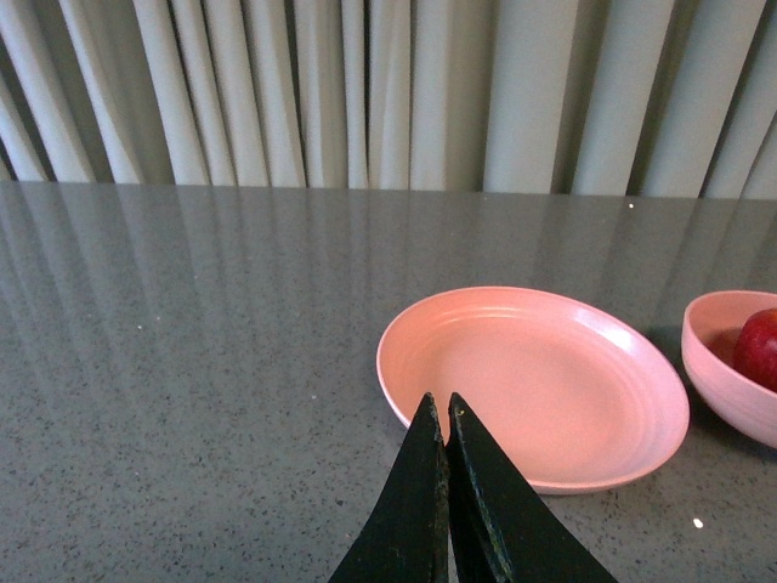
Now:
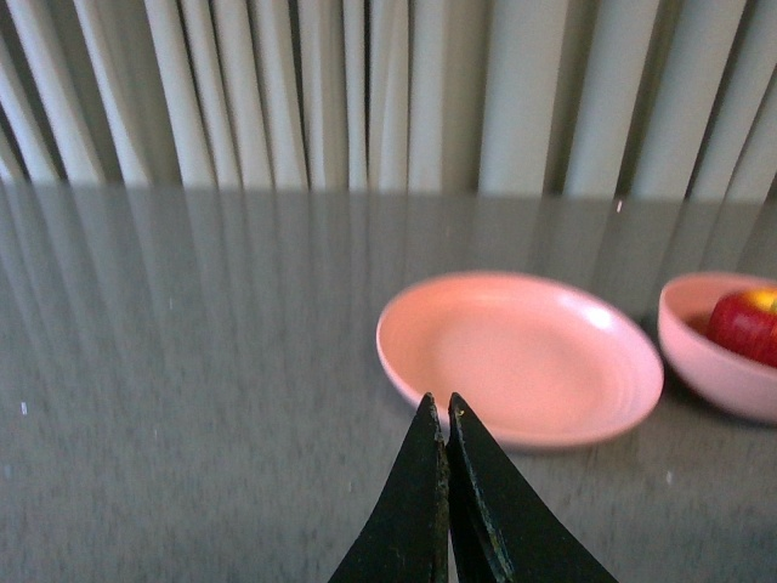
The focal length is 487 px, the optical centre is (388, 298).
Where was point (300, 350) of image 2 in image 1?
[295, 371]
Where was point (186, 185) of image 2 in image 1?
[178, 184]
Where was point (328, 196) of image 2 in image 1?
[327, 196]
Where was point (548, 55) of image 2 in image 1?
[558, 48]
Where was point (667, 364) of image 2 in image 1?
[689, 387]
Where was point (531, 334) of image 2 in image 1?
[542, 353]
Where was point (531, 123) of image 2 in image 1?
[539, 120]
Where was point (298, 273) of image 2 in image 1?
[294, 283]
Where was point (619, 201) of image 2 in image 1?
[631, 201]
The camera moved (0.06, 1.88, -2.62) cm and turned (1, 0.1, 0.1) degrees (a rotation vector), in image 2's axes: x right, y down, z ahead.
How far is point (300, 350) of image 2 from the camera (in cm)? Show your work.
Same point in image 1: (295, 371)
Lens distortion: small
Without the rotation = (295, 371) rotated by (-1, -0.1, -0.1) degrees = (294, 380)
Parallax in y = 380 - 350 = 30 px
Pixels from centre = 380 - 298 = 82 px
Depth = (focal length * move down - pixels from centre * move ahead) / parallax = (487 * 1.88 - 82 * (-2.62)) / 30 = (915.56 - (-214.84)) / 30 = 1130.4 / 30 = 37.7 cm
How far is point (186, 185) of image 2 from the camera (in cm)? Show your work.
Same point in image 1: (178, 184)
Lens distortion: small
Without the rotation = (178, 184) rotated by (-1, -0.1, -0.1) degrees = (178, 193)
Parallax in x = 178 - 186 = -8 px, too small to triangulate
Estimated depth: about 72.4 cm
